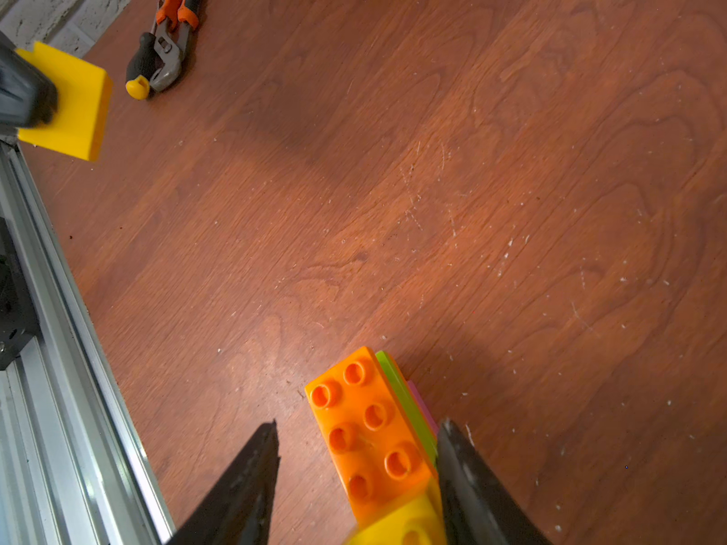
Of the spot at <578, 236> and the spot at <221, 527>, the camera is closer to the spot at <221, 527>.
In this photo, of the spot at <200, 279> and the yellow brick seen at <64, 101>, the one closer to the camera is the yellow brick seen at <64, 101>.
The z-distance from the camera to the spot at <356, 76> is 25.2 cm.
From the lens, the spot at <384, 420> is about 10.9 cm away.
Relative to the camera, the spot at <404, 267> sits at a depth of 19.5 cm.
